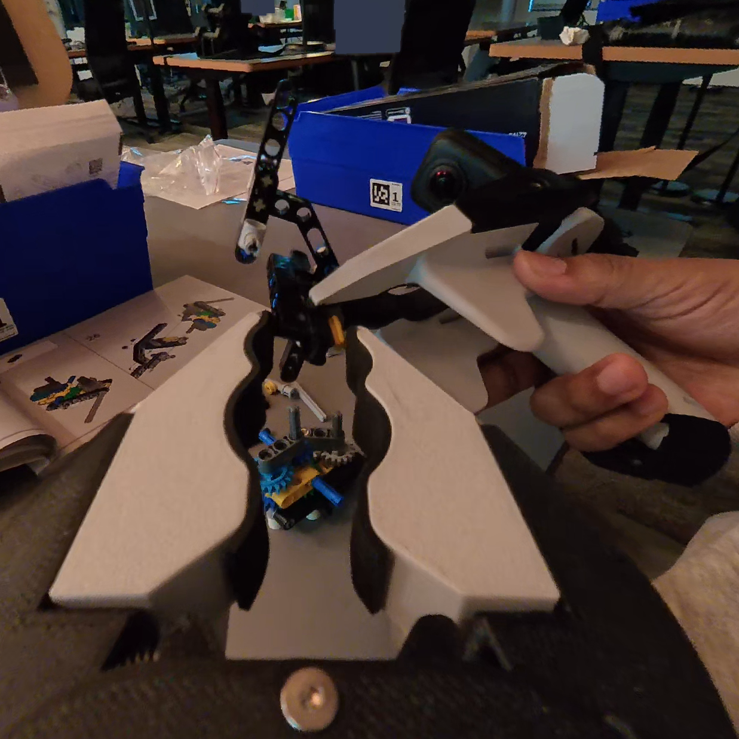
the point at (x=403, y=405) camera depth: 0.100 metres.
deeper of the point at (x=701, y=519) and the point at (x=257, y=44): The point at (x=257, y=44).
farther from lens, the point at (x=330, y=564) or the point at (x=41, y=384): The point at (x=41, y=384).
